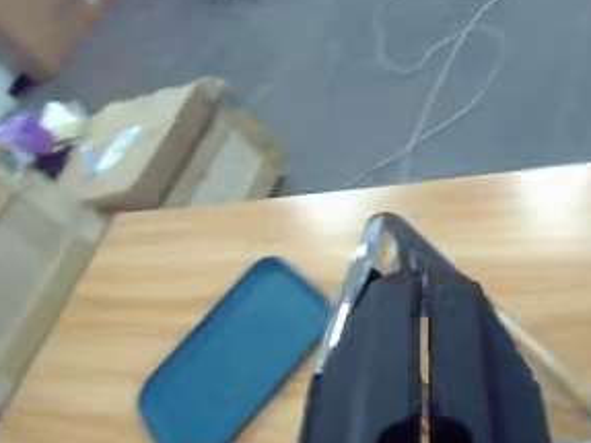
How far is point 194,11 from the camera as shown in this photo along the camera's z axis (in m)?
3.78

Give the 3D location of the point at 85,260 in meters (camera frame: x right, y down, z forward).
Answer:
(-0.392, 0.079, 1.251)

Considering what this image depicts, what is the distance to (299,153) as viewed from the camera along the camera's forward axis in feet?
7.58

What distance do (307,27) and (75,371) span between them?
2293 millimetres

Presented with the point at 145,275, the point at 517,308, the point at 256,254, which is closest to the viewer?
the point at 517,308

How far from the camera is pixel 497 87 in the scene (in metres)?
1.88

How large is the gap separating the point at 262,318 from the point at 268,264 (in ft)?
0.24

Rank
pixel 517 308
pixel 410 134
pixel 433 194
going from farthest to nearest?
pixel 410 134, pixel 433 194, pixel 517 308

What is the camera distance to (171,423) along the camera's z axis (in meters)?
0.67

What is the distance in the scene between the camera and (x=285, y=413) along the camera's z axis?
590 mm

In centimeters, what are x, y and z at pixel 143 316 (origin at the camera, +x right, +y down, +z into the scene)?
(-19.6, 12.5, 83.4)

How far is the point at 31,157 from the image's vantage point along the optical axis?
1837mm

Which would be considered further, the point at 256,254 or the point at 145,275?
the point at 145,275

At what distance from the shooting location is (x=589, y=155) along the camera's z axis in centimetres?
150.5

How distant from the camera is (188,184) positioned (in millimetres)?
1404

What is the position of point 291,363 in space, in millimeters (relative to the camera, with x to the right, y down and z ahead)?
(-6, 144, 620)

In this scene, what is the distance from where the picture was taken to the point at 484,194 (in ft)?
1.99

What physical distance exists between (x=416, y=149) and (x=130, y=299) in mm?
1259

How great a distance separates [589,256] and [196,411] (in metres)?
0.43

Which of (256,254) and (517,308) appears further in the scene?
(256,254)

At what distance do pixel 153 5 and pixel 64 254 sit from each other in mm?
3356

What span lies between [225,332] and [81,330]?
28.3 centimetres

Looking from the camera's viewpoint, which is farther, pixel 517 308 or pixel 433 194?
pixel 433 194
